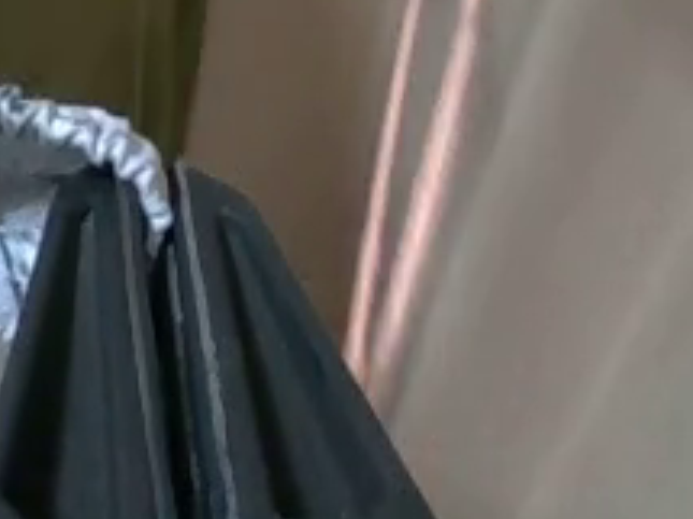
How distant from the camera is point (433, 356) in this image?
708mm

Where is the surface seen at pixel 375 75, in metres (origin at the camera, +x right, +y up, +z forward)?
(0.015, 0.105, 0.617)

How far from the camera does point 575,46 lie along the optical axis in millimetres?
575

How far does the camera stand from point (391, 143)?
2.070 ft

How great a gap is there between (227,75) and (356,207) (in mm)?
113

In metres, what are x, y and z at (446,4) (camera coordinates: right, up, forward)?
(0.050, 0.135, 0.582)

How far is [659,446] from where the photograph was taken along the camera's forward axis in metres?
0.698

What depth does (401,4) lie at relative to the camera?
0.589 metres

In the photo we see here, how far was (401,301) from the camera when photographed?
2.267 ft

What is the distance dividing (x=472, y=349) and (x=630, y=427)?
10.0 centimetres

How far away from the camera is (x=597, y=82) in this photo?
0.581 meters

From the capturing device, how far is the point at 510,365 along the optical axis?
69.5cm

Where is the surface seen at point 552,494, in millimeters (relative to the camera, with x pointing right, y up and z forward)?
(129, -154, 745)

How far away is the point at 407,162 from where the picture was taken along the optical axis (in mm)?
637
